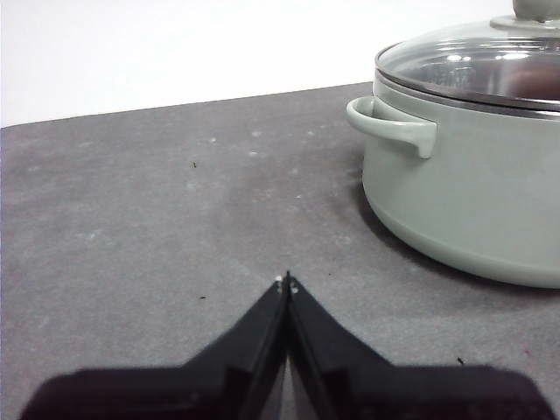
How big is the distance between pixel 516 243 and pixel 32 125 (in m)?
0.721

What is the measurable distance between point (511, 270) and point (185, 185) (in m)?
0.333

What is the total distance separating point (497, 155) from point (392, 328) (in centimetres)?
12.7

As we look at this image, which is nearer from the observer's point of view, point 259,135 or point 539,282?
point 539,282

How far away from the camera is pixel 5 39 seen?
0.616 m

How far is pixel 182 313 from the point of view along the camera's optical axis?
0.940 ft

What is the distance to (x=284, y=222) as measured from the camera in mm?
380

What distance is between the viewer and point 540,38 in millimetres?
277

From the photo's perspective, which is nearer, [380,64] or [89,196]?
[380,64]

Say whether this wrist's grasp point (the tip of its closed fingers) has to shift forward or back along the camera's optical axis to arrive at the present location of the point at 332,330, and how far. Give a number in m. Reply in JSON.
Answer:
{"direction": "back", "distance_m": 0.039}

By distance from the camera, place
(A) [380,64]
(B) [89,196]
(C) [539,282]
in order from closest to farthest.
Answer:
1. (C) [539,282]
2. (A) [380,64]
3. (B) [89,196]

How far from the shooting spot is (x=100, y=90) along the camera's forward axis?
26.93 inches

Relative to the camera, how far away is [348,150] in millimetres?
517

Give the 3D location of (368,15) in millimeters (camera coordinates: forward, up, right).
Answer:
(723, 354, 149)

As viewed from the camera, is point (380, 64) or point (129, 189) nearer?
point (380, 64)

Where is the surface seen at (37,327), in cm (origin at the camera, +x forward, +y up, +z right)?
(28.3, -8.3, -17.7)

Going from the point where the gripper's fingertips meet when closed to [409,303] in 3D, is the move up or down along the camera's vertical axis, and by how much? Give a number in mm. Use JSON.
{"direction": "down", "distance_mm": 39}

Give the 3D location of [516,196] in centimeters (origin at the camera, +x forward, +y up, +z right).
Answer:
(23.9, 0.8, 13.8)

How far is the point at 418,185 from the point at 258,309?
8.10 inches

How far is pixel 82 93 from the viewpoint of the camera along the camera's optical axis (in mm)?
680

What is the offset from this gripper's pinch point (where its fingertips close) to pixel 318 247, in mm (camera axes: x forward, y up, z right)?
(212, -5, 27)

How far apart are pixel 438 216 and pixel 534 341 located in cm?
9.7

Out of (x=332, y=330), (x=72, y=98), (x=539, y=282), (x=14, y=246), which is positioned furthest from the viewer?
(x=72, y=98)

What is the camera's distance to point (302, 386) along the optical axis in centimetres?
9.6

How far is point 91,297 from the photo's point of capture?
306mm

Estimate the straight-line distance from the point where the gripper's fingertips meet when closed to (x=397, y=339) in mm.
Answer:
156

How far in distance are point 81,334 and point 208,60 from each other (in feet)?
1.806
